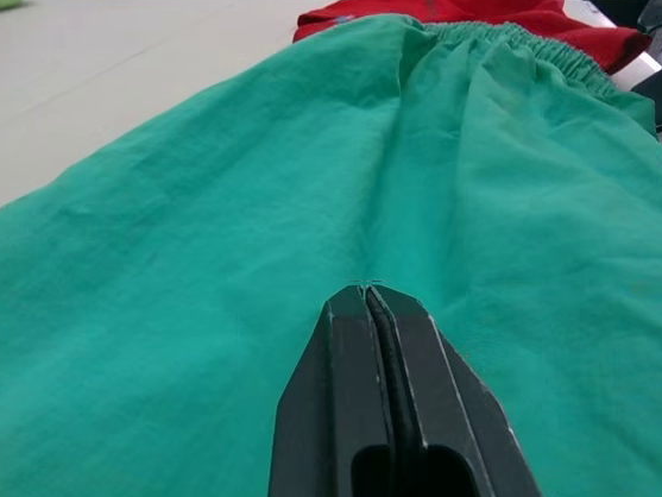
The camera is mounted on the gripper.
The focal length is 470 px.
Along the depth axis, pixel (648, 86) lies beyond pixel (290, 433) by 7.5in.
When pixel (321, 187) and pixel (114, 442) are compared by distance to the camera, the closer is pixel (114, 442).
The depth of pixel (397, 94) is 7.2in.
From where the picture was taken, pixel (345, 239) is about 4.7in away.
The camera is separated from pixel (536, 300) by 4.1in.
Pixel (290, 433) and pixel (114, 442) are 1.6in apart.
From pixel (321, 187) to pixel (536, 300) it is 2.5in.
